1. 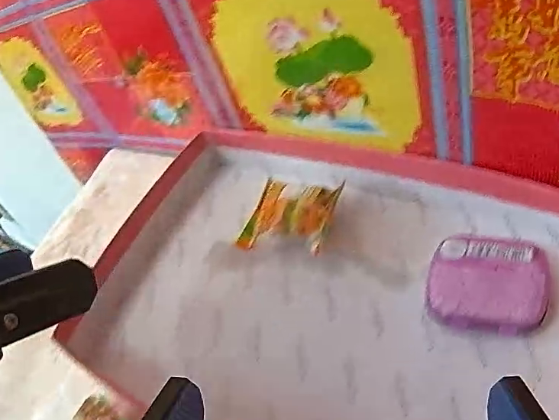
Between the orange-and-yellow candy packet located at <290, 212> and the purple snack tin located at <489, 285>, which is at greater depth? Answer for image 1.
The orange-and-yellow candy packet.

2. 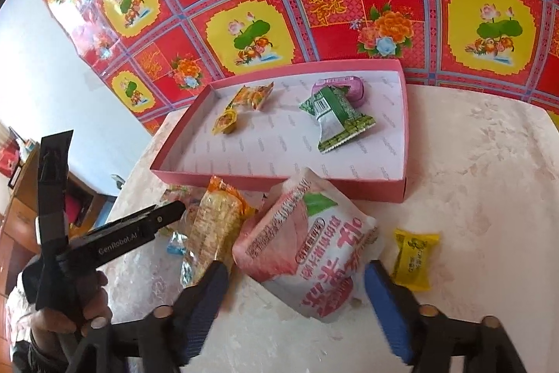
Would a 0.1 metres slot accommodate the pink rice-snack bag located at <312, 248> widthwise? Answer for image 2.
Yes.

